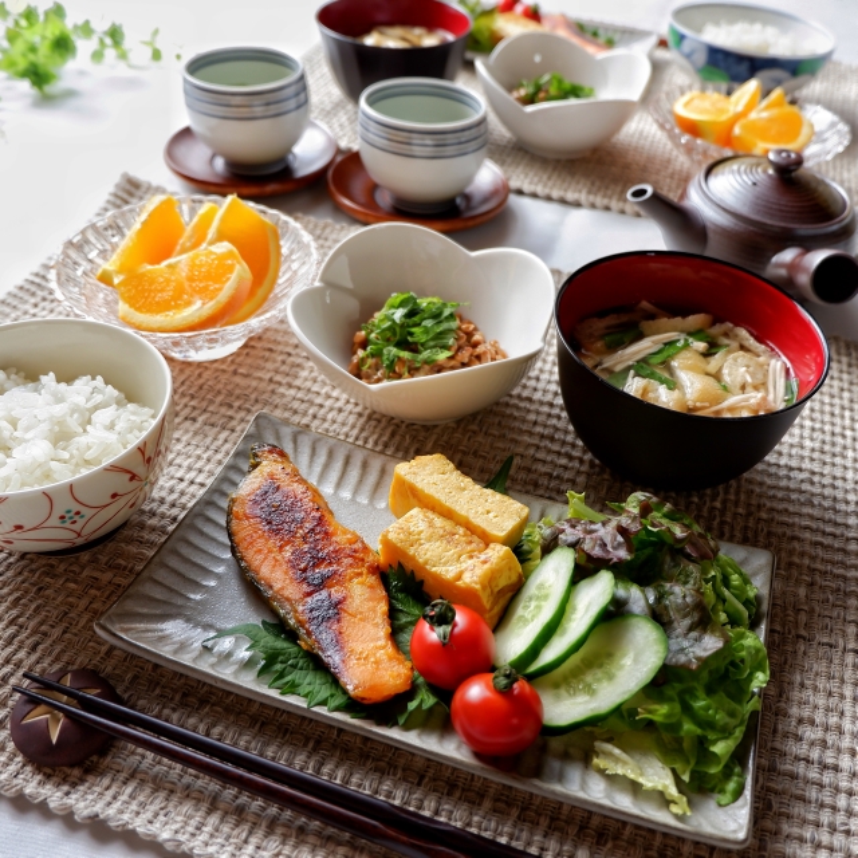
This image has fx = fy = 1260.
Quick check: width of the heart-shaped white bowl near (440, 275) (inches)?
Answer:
4.8 inches.
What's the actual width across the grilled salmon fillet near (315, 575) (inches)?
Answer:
1.7 inches.
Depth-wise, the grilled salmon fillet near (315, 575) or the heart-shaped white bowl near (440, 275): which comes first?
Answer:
The grilled salmon fillet.
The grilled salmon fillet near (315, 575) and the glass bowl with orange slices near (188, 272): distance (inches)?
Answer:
7.0 inches.
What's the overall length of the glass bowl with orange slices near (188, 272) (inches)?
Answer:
4.9 inches.
